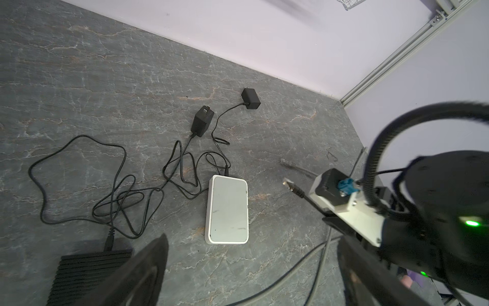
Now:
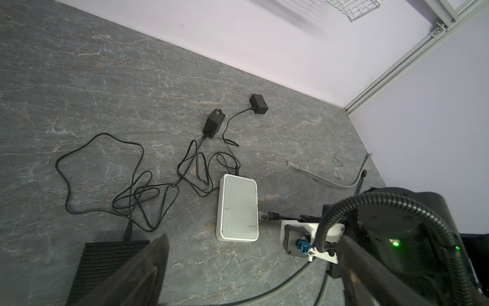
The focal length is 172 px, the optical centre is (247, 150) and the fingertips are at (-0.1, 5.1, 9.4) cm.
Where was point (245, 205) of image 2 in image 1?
[235, 207]
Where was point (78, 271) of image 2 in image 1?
[54, 286]
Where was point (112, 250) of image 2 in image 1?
[92, 262]
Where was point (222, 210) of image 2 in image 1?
[210, 213]
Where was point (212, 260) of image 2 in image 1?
[200, 265]
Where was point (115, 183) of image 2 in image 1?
[95, 189]
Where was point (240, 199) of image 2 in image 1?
[229, 200]
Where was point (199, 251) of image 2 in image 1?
[186, 255]
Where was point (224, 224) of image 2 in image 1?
[212, 228]
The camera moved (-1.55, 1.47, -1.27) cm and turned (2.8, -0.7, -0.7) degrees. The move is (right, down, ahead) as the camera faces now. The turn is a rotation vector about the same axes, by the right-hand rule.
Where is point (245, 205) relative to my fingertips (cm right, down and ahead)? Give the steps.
Same point in image 1: (235, 207)
Lens distortion: small
With the camera's turn undone = (235, 207) rotated by (-2.8, 0.7, 0.7) degrees = (236, 216)
Disparity in y = 216 - 205 = 11 px
Pixels from centre = 216 - 150 = 66 px
Depth = (focal length * move down - pixels from centre * move ahead) / disparity = (172 * 1.47 - 66 * (-1.27)) / 11 = (252.84 - (-83.82)) / 11 = 336.66 / 11 = 30.6 cm
Right of the camera: about -0.3 cm
Down from the camera: about 9.2 cm
From the fingertips = (right, down, depth) - fingertips = (-0.3, 9.2, 30.6) - (-0.1, 5.1, 9.4) = (-0.2, 4.1, 21.2) cm
Between the fingers? no
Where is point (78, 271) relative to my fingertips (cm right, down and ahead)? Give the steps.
Same point in image 1: (54, 286)
Lens distortion: small
With the camera's turn undone = (54, 286) rotated by (-2.8, 0.7, 0.7) degrees = (49, 296)
Disparity in x = 49 - 78 = -29 px
Pixels from centre = 49 - 247 = -198 px
Depth = (focal length * move right - pixels from centre * move ahead) / disparity = (172 * (-1.55) - (-198) * (-1.27)) / (-29) = (-266.6 - 251.46) / (-29) = -518.06 / (-29) = 17.9 cm
Right of the camera: about -17.6 cm
Down from the camera: about 11.7 cm
From the fingertips = (right, down, depth) - fingertips = (-17.6, 11.7, 17.9) - (-0.1, 5.1, 9.4) = (-17.5, 6.6, 8.5) cm
Between the fingers? no
